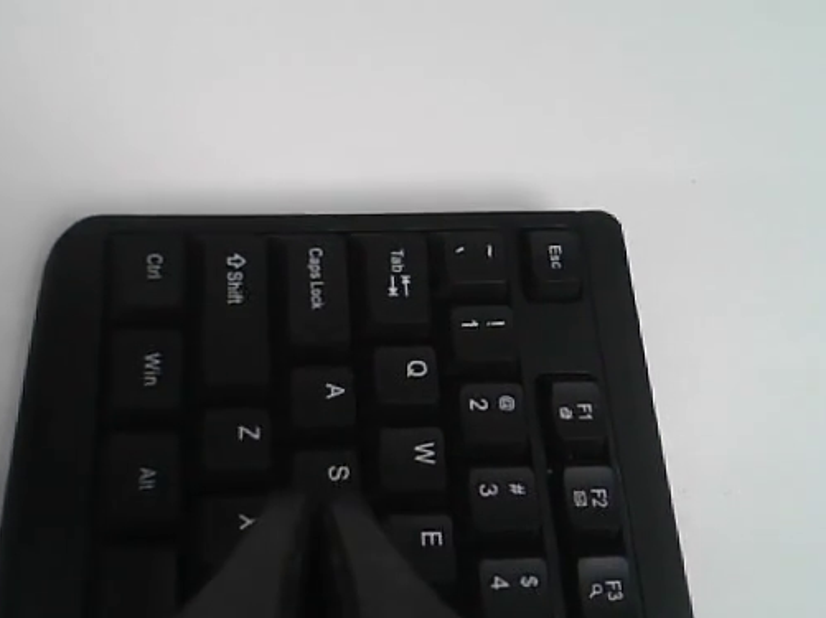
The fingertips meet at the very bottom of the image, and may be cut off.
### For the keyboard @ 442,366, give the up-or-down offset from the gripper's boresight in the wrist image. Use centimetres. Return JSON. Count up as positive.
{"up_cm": 0.8}

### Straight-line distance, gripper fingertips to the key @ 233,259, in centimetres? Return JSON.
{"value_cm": 9.0}

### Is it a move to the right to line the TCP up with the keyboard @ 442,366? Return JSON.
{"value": true}

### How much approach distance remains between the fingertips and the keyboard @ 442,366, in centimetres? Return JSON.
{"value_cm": 7.0}

